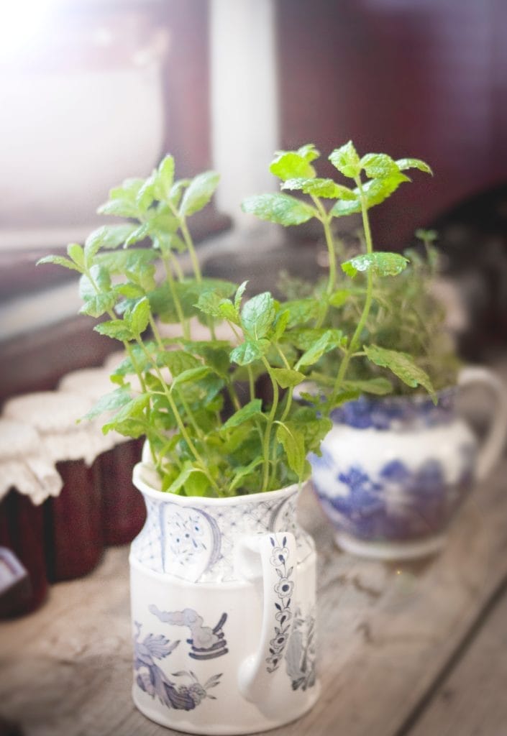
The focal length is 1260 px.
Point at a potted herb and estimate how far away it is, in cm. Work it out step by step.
Pixel: (206, 465)
Edge pixels: (162, 164), (250, 730)
Size in the image = sqrt((250 - 162)^2 + (730 - 164)^2) = 573 px
Real size: about 27.6 cm
Depth = focal length * real size / size in the image = 1260 * 27.6 / 573 = 60.7 cm
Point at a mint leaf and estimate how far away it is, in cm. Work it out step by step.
Pixel: (320, 188)
Edge pixels: (284, 182), (354, 194)
Size in the image = sqrt((354 - 284)^2 + (194 - 182)^2) = 71 px
Real size: about 3.3 cm
Depth = focal length * real size / size in the image = 1260 * 3.3 / 71 = 58.6 cm
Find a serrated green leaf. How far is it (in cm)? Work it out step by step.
Pixel: (370, 194)
Edge pixels: (331, 214), (405, 176)
Size in the image = sqrt((405 - 331)^2 + (214 - 176)^2) = 83 px
Real size: about 3.9 cm
Depth = focal length * real size / size in the image = 1260 * 3.9 / 83 = 59.2 cm
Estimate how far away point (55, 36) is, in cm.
65.5
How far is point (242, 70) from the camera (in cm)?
77.4
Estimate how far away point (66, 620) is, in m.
0.657
